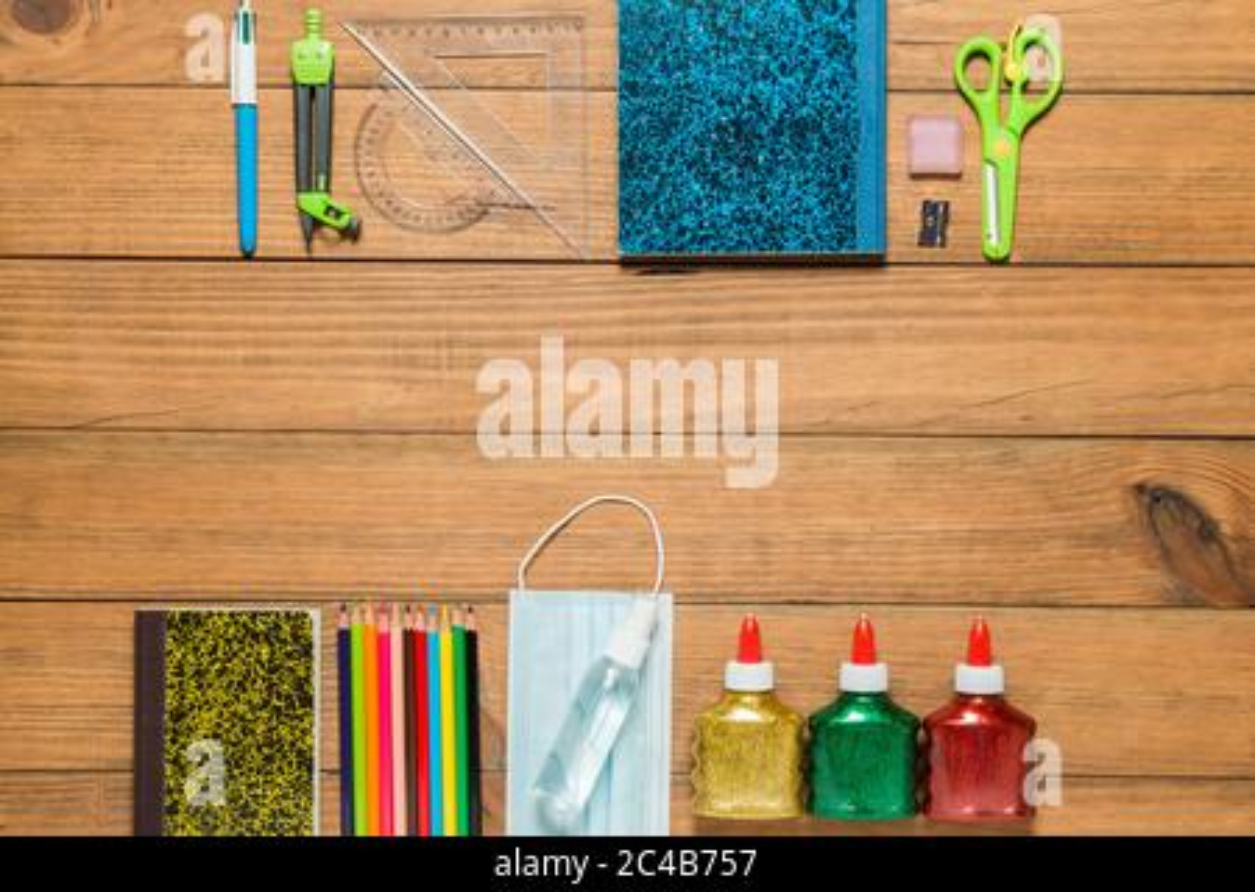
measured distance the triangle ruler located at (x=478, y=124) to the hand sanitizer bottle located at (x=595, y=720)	1.2 ft
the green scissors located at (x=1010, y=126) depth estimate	5.4 ft
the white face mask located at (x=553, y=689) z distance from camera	5.4 ft
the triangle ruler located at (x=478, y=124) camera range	5.4 ft
